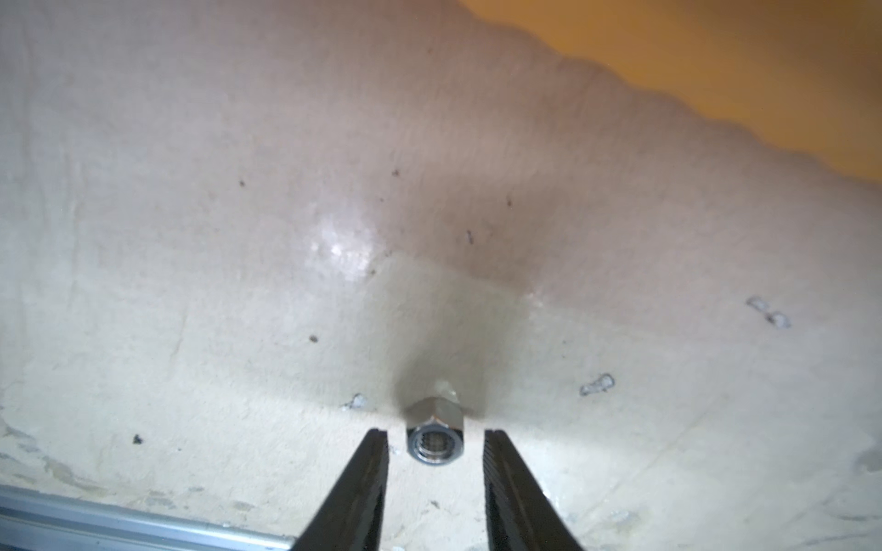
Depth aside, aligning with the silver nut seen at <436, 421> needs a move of 0.0 centimetres to the left and 0.5 centimetres up.
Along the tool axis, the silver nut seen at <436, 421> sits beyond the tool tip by 0.5 centimetres.
